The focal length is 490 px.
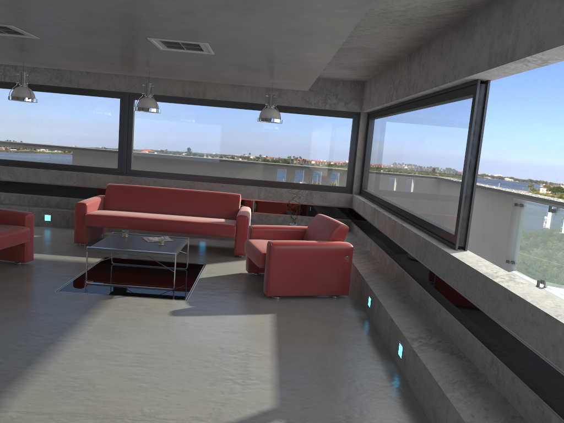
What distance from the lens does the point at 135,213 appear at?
24.8ft

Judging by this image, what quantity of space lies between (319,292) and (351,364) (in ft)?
5.59

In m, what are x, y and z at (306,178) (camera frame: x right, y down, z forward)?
(0.46, -0.61, 9.10)

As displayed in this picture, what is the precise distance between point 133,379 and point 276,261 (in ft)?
7.61

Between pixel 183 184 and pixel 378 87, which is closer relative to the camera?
pixel 378 87

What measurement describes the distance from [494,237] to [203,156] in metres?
5.32

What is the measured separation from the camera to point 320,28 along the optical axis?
360 cm

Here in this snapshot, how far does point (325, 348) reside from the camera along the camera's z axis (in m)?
4.37

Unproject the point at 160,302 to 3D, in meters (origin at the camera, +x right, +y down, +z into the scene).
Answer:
(-1.29, 0.97, 5.20)

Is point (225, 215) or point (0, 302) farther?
point (225, 215)

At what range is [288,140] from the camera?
354 inches

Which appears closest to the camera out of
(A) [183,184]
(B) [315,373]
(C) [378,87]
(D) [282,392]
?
(D) [282,392]

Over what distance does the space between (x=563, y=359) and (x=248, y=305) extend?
132 inches

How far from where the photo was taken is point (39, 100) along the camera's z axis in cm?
877

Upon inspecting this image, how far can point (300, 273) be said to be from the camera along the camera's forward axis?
5635 mm

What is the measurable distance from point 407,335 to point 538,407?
137 cm

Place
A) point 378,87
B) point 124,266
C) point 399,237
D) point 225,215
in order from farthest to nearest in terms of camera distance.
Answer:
point 225,215
point 378,87
point 124,266
point 399,237

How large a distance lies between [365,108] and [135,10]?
5.53 meters

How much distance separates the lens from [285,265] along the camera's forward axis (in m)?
5.57

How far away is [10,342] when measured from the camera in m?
3.97

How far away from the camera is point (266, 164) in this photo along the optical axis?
904 cm

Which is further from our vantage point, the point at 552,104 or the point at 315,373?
the point at 552,104

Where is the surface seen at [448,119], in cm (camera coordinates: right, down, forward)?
(170, -94, 499)
